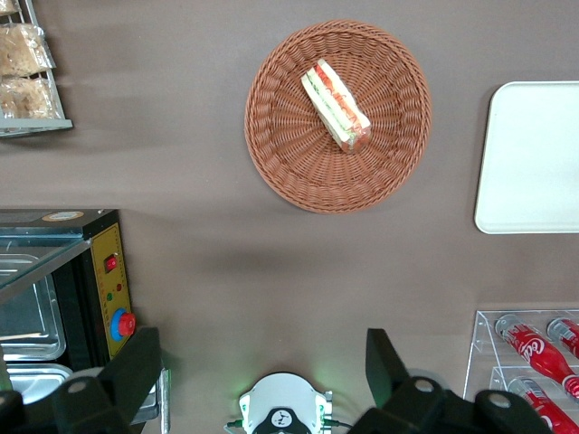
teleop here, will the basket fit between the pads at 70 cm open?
yes
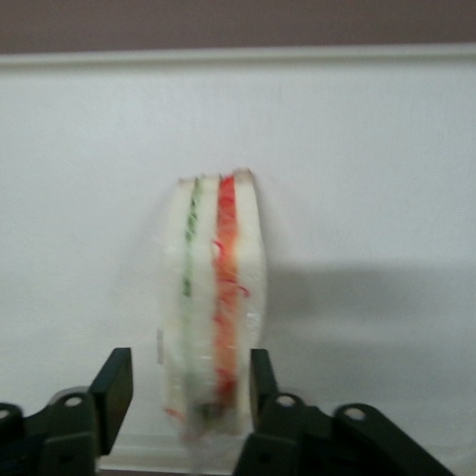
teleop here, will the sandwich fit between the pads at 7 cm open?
yes
